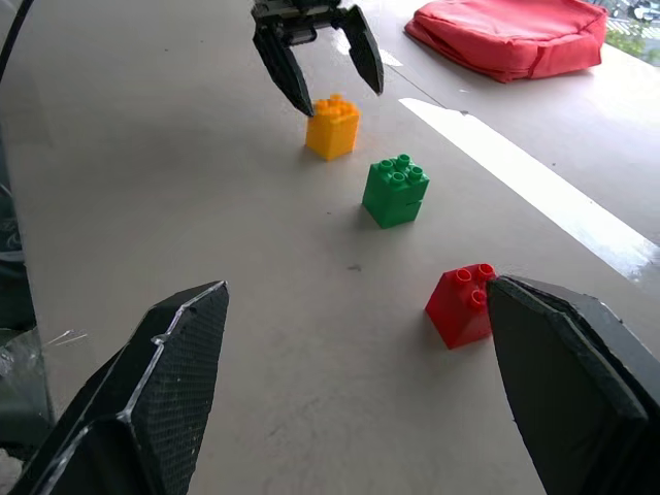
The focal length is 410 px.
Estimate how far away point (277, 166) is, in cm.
33.4
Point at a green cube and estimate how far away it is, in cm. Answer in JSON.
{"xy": [397, 183], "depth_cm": 27.5}
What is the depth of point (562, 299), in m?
0.077
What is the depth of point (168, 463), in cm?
6.6
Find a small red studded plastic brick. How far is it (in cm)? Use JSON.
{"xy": [457, 309], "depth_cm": 22.4}
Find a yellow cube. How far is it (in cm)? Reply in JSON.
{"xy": [333, 124], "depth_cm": 32.3}
